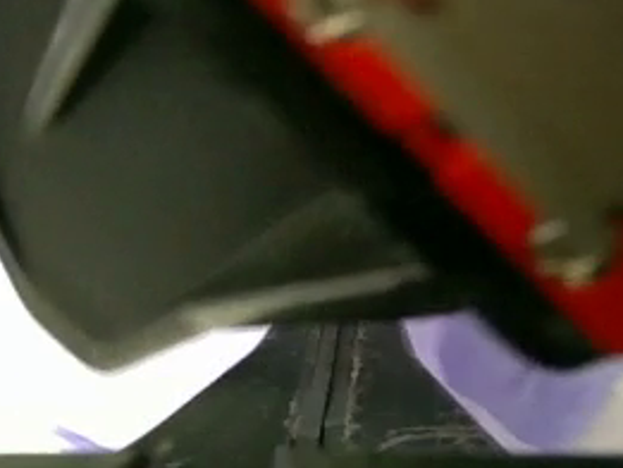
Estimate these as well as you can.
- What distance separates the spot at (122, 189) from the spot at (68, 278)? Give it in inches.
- 0.7 inches.
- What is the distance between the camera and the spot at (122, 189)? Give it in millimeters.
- 77 millimeters.
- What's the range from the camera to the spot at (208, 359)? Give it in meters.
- 0.349 meters.
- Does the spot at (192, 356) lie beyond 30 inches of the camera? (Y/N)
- N.
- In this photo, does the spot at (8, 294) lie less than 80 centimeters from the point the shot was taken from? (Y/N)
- Y.
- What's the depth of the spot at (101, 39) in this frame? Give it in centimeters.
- 6.6 centimeters.
